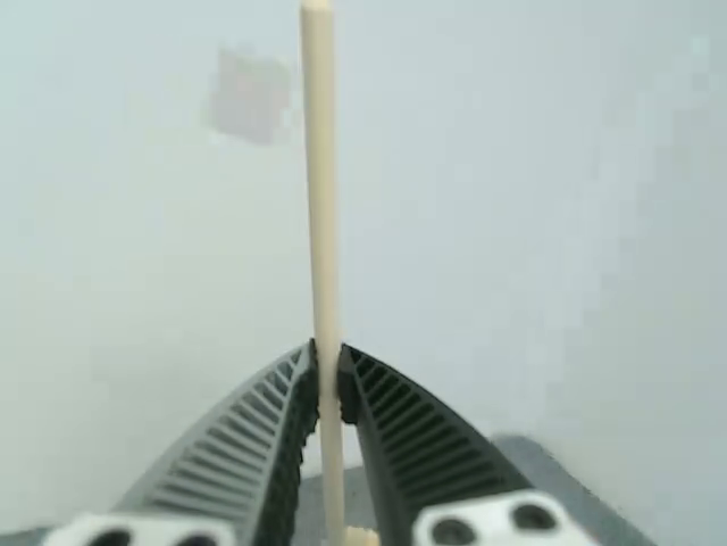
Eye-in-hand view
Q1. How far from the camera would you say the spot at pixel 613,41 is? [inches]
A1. Roughly 21.2 in.

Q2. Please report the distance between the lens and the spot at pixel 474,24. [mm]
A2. It's roughly 441 mm from the lens.

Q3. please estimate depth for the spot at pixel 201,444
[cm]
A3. Roughly 9.2 cm.

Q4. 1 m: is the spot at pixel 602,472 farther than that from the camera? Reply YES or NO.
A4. NO

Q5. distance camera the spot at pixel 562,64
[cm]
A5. Around 51.6 cm.

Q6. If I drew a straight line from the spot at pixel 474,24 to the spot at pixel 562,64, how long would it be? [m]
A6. That's roughly 0.129 m.

